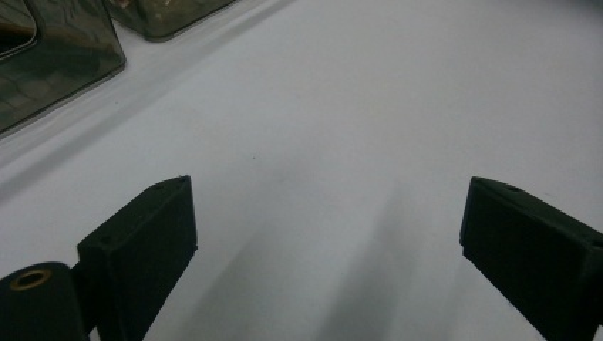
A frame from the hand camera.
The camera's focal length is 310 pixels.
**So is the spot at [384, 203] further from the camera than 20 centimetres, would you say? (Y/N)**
N.

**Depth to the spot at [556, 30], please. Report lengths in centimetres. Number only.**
26.8

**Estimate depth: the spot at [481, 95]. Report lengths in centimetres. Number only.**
20.3

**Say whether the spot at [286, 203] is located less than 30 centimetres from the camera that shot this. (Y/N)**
Y.

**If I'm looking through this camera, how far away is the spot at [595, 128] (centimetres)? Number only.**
19.6

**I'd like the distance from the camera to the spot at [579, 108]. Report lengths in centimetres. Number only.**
20.6

